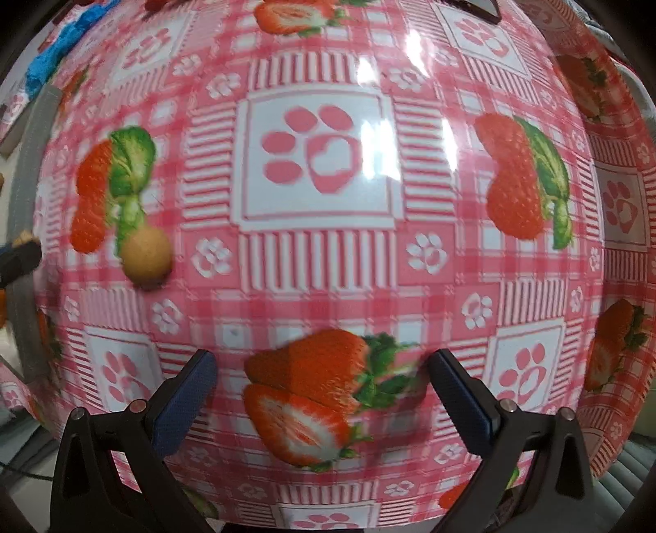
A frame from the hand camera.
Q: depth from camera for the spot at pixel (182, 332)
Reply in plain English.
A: Its depth is about 4.0 inches.
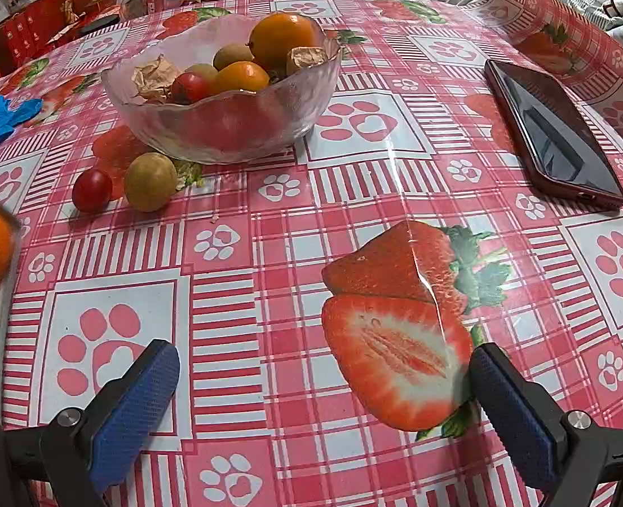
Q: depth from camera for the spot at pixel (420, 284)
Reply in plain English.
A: Its depth is about 5.2 inches.
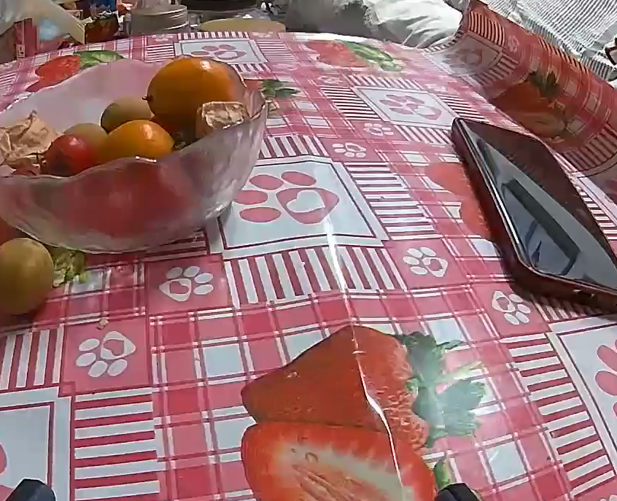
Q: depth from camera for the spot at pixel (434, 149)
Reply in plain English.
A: Its depth is about 11.0 inches.
